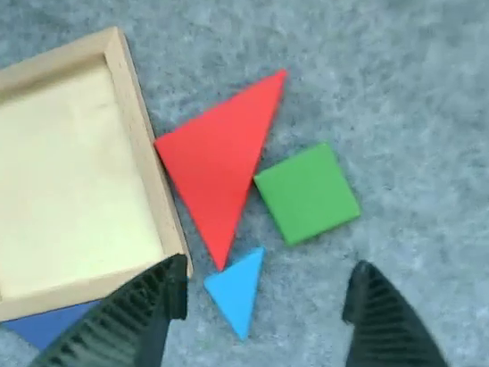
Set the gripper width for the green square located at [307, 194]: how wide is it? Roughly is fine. Approximately 0.04 m
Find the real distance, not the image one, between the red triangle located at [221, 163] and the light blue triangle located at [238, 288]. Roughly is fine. Approximately 0.06 m
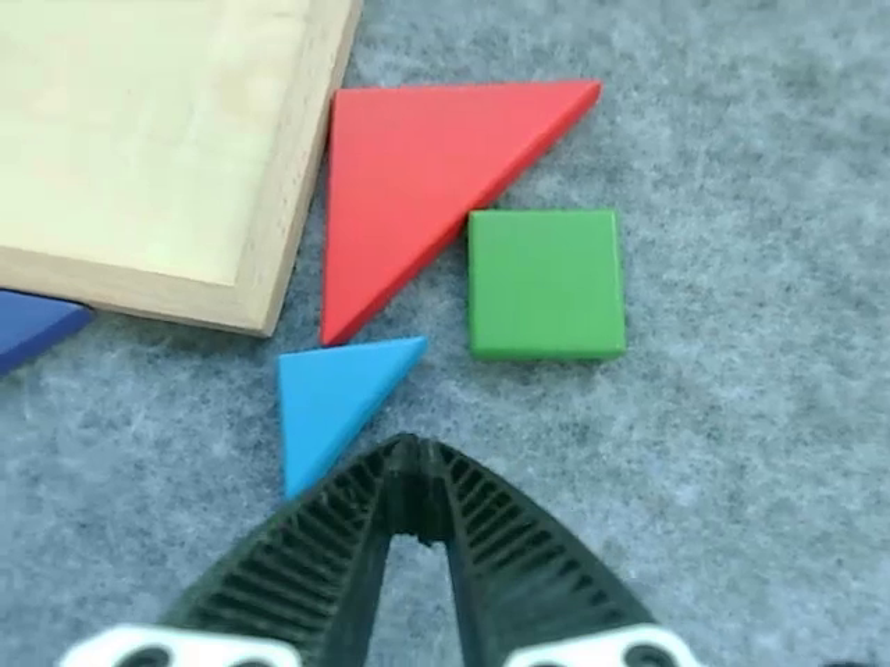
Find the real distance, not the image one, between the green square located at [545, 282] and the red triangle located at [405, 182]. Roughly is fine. Approximately 0.04 m
